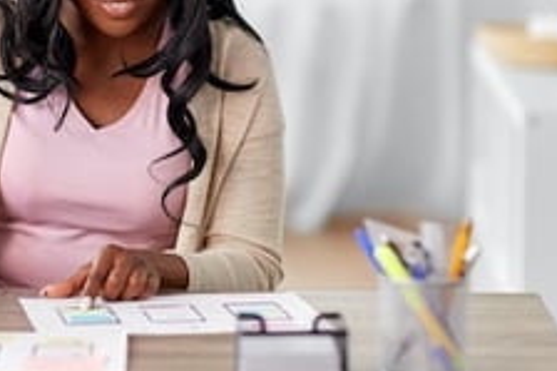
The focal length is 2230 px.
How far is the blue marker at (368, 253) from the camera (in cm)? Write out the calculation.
Edge pixels: (356, 228), (385, 274)
Physical size across the line of sight ≈ 5.4 cm
Size in pixels = √((385 − 356)² + (274 − 228)²) = 54 px
Distance = focal length × physical size / size in pixels = 2230 × 5.4 / 54 = 223.0 cm
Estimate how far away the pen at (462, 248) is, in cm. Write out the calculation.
Edge pixels: (466, 218), (455, 279)
Physical size across the line of sight ≈ 6.0 cm
Size in pixels = √((466 − 455)² + (279 − 218)²) = 62 px
Distance = focal length × physical size / size in pixels = 2230 × 6.0 / 62 = 215.8 cm
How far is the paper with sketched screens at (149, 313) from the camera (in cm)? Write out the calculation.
Edge pixels: (28, 319), (317, 310)
Physical size across the line of sight ≈ 30.5 cm
Size in pixels = √((317 − 28)² + (319 − 310)²) = 289 px
Distance = focal length × physical size / size in pixels = 2230 × 30.5 / 289 = 235.3 cm
